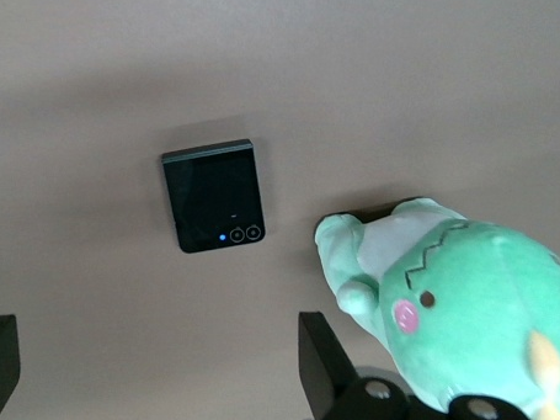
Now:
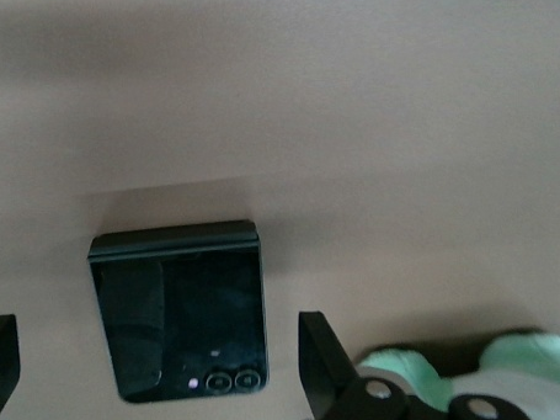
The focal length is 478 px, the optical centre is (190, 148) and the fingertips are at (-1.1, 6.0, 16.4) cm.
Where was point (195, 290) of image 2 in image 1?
[219, 178]
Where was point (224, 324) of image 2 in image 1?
[237, 198]
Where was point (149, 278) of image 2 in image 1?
[194, 171]
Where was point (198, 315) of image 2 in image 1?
[223, 193]
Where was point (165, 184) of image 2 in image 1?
[199, 121]
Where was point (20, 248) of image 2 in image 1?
[121, 164]
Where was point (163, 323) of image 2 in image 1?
[203, 199]
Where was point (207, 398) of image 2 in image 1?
[230, 247]
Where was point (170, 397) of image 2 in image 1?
[209, 247]
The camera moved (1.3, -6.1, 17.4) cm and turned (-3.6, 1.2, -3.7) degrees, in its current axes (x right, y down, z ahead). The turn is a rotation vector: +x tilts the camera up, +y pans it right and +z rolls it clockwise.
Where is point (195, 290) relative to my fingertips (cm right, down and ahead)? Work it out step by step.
Match in image 1: (219, 178)
Lens distortion: small
Without the rotation = (219, 178) rotated by (3.6, -1.2, 3.7) degrees = (208, 149)
Parallax in y = 149 − 290 = -141 px
Pixels from centre = 149 − 148 = 1 px
Depth = (focal length × move down − pixels from centre × move ahead) / parallax = (478 × (-6.1) − 1 × 17.4) / (-141) = (-2915.8 − 17.4) / (-141) = -2933.2 / (-141) = 20.8 cm
Right of the camera = (x − centre x) × depth / focal length = (195 − 190) × 20.8 / 478 = 0.2 cm
Down from the camera = (y − centre y) × depth / focal length = (290 − 148) × 20.8 / 478 = 6.2 cm
Offset = (right, down, depth) − fingertips = (0.2, 6.2, 20.8) − (-1.1, 6.0, 16.4) = (1.3, 0.2, 4.4) cm
If I closed now, would that point be between the fingertips? no
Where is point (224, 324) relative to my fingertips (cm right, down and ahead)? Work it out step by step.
Match in image 1: (237, 198)
Lens distortion: small
Without the rotation = (237, 198) rotated by (3.6, -1.2, 3.7) degrees = (224, 170)
Parallax in y = 170 − 324 = -154 px
Pixels from centre = 170 − 148 = 22 px
Depth = (focal length × move down − pixels from centre × move ahead) / parallax = (478 × (-6.1) − 22 × 17.4) / (-154) = (-2915.8 − 382.8) / (-154) = -3298.6 / (-154) = 21.4 cm
Right of the camera = (x − centre x) × depth / focal length = (224 − 190) × 21.4 / 478 = 1.5 cm
Down from the camera = (y − centre y) × depth / focal length = (324 − 148) × 21.4 / 478 = 7.9 cm
Offset = (right, down, depth) − fingertips = (1.5, 7.9, 21.4) − (-1.1, 6.0, 16.4) = (2.6, 1.9, 5.0) cm
If I closed now, would that point be between the fingertips? no
